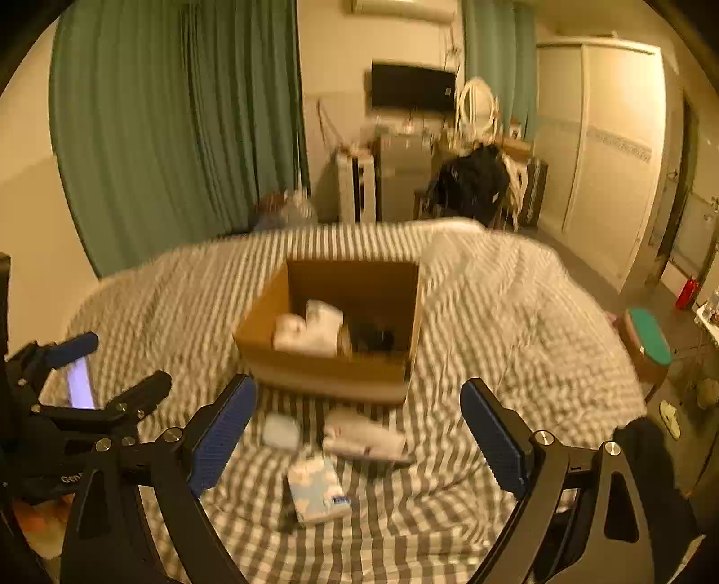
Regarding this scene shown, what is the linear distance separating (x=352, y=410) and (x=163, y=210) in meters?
1.706

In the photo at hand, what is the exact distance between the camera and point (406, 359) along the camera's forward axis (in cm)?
28.5

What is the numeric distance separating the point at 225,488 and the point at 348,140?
2421 millimetres

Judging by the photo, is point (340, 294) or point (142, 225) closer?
point (340, 294)

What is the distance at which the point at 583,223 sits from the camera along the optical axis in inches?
71.12

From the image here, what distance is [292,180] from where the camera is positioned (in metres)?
2.300

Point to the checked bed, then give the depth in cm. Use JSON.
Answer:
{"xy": [517, 315], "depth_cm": 47.1}

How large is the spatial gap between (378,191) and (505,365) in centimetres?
190.1

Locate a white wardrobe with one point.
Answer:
(598, 148)

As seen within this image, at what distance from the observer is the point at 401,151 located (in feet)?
6.101

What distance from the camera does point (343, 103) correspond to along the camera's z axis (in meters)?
1.871

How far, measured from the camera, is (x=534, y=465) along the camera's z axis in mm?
63

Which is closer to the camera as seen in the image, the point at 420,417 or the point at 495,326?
the point at 420,417

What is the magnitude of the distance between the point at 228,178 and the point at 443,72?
6.979 ft

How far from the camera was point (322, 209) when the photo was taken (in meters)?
2.434

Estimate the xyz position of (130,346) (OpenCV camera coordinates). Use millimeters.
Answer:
(-450, 88, 402)

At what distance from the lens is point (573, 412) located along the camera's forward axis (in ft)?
0.965

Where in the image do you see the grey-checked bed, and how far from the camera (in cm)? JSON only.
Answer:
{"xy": [494, 315], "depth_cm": 46.3}

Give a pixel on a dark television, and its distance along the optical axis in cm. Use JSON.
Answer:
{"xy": [412, 86], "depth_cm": 177.3}

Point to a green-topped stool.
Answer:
(650, 333)

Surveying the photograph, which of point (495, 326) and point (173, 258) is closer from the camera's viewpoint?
point (495, 326)

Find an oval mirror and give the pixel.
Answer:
(477, 104)

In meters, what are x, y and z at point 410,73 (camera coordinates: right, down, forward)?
(0.424, -1.900, 1.692)
